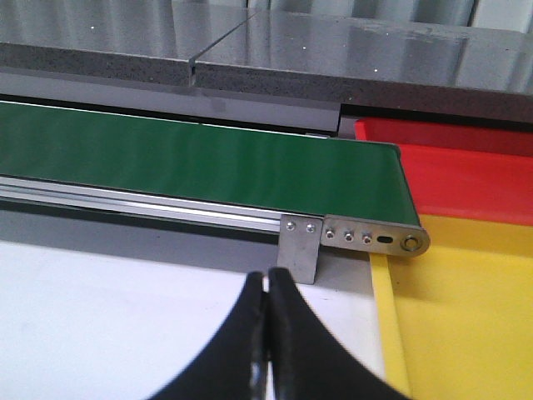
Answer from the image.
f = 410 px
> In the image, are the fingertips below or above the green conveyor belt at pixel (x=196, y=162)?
below
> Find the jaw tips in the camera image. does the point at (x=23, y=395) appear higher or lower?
lower
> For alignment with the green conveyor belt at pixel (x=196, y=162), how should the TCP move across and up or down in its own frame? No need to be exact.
left by 6 centimetres, down by 4 centimetres
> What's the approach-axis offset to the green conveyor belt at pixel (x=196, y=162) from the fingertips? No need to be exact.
around 27 centimetres
